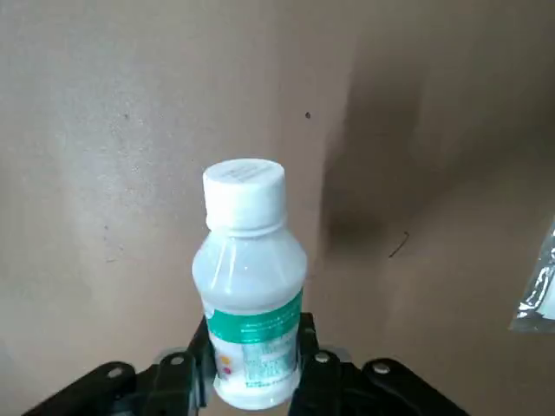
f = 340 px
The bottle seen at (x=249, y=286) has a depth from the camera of 11 centimetres.
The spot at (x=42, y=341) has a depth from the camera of 29 centimetres.
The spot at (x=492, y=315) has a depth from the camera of 22 centimetres.
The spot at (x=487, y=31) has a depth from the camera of 15 centimetres.
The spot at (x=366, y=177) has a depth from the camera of 19 centimetres.
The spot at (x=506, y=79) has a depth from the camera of 16 centimetres.
